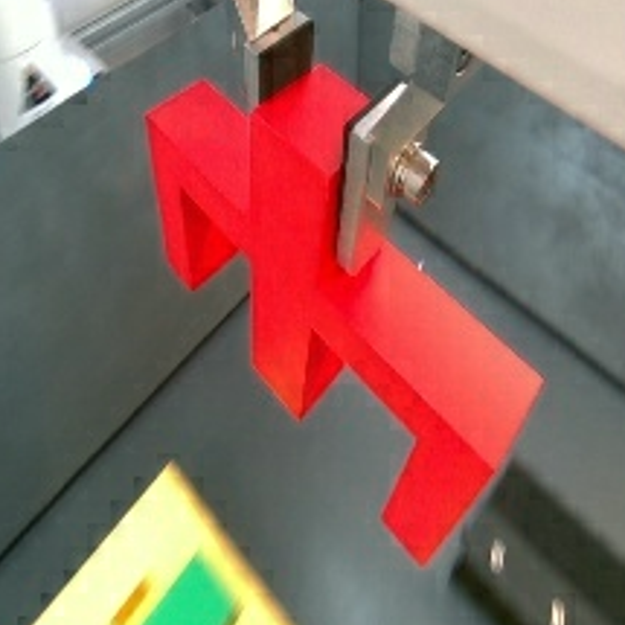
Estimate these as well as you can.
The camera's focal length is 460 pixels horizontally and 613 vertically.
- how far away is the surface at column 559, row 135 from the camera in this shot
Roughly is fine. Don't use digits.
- Forty-eight centimetres.
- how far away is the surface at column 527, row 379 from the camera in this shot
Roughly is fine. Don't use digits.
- Fourteen centimetres.
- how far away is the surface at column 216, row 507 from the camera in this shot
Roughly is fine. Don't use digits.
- Thirty-nine centimetres.
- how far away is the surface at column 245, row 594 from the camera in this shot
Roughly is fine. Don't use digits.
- Thirty-one centimetres.
